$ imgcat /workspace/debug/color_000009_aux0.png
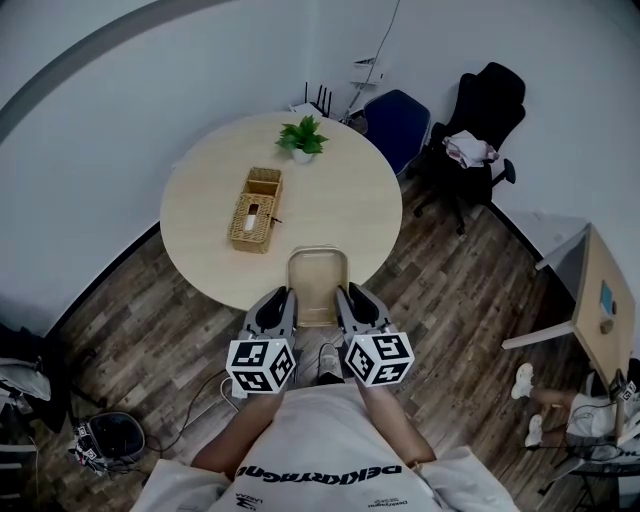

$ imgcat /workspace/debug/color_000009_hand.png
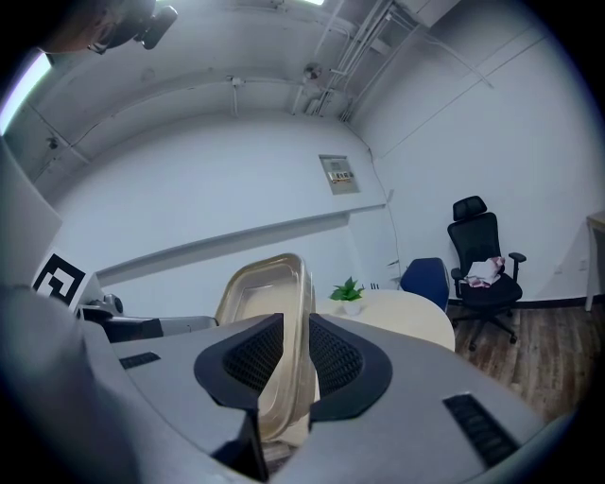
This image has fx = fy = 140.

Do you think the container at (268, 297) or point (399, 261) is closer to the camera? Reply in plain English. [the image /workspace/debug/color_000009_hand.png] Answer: The container at (268, 297) is nearer the lens.
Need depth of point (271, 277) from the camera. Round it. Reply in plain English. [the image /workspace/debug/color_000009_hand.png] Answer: Roughly 6 in.
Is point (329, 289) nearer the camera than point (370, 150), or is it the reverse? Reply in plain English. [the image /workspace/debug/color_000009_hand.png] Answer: It looks like point (329, 289) is nearer.
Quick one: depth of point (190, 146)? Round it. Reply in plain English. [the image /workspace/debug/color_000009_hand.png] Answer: It's about 41 in away.
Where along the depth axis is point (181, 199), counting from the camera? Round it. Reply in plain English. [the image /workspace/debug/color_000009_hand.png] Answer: I'd estimate 39 in.
